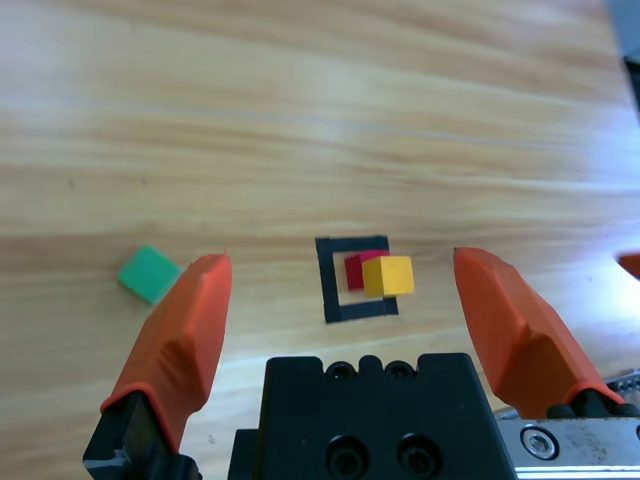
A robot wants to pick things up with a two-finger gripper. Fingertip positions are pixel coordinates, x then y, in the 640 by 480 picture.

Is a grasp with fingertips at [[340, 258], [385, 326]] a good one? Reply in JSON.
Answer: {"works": false, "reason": "slips"}

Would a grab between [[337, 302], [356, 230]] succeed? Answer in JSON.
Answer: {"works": false, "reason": "misses"}

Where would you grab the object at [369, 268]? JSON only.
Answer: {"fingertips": [[360, 244], [403, 310]]}

